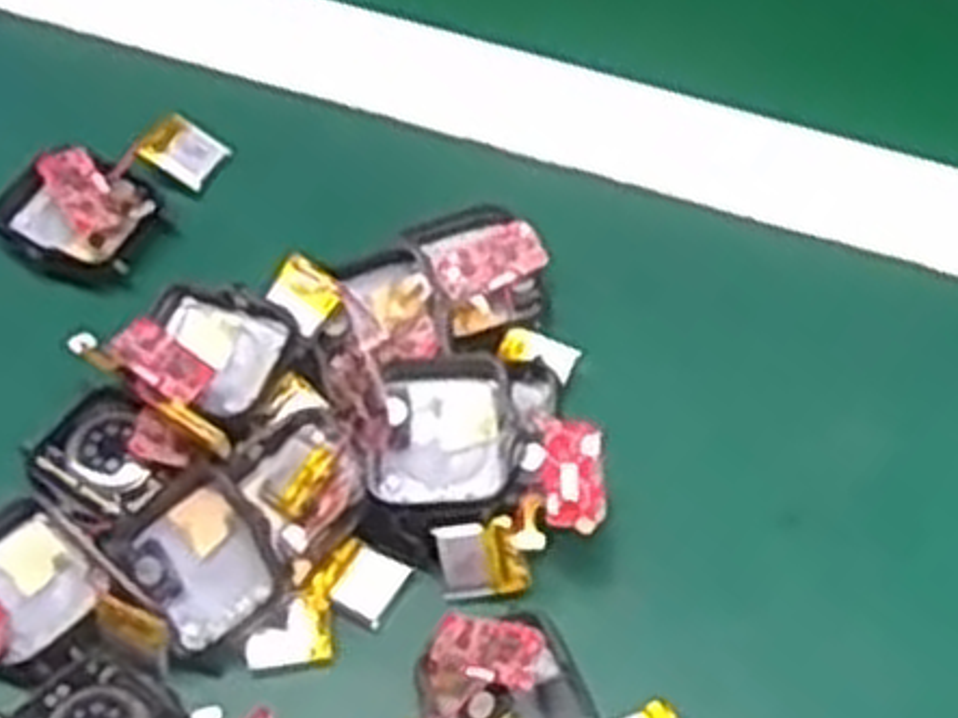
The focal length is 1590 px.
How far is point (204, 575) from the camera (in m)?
0.402
